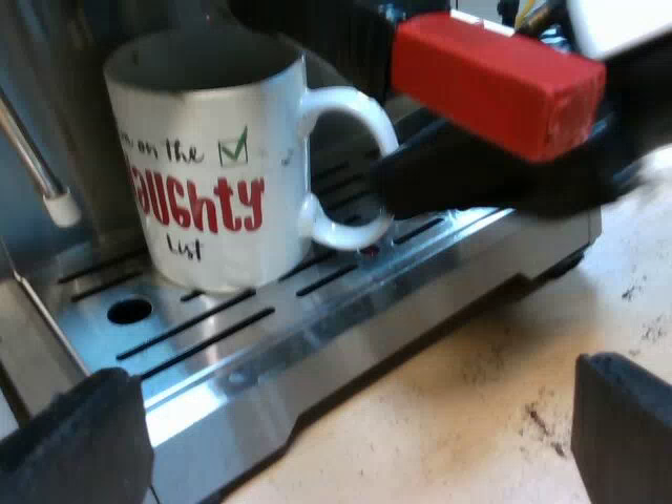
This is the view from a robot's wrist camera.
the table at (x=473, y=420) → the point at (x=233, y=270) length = 0.133 metres
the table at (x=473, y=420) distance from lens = 0.302 metres
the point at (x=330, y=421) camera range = 0.302 metres
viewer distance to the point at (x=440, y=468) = 0.282 metres
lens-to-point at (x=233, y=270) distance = 0.281 metres
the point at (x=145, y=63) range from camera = 0.266 metres
